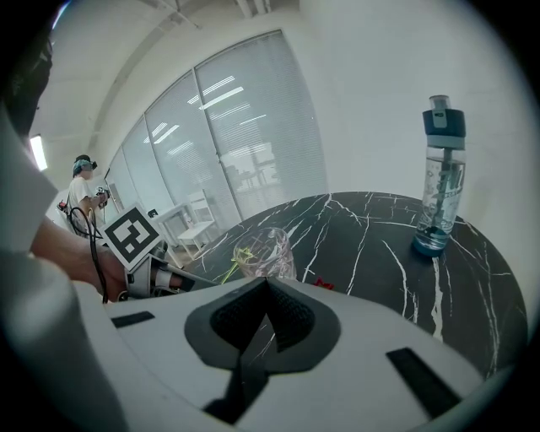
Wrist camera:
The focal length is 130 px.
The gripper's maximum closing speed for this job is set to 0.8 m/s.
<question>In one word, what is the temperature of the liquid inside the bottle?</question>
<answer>Unknown</answer>
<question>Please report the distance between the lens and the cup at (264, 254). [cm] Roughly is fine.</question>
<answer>25 cm.</answer>
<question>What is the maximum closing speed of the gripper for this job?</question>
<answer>It is 0.8 m/s.</answer>
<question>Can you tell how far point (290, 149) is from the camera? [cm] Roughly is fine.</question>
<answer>120 cm or so.</answer>
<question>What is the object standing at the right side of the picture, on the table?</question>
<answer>It is a clear water bottle with a dark blue lid.</answer>
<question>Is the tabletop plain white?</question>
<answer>No, it is not.</answer>
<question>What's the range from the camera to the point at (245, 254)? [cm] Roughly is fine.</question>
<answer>The point at (245, 254) sits about 22 cm away.</answer>
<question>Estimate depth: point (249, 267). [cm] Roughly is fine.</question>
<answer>16 cm.</answer>
